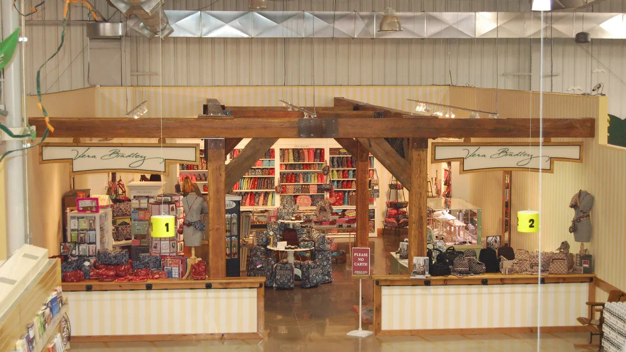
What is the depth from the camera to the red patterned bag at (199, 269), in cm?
982.8
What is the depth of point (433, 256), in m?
10.297
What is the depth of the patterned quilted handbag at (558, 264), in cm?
1007.0
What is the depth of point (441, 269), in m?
9.914
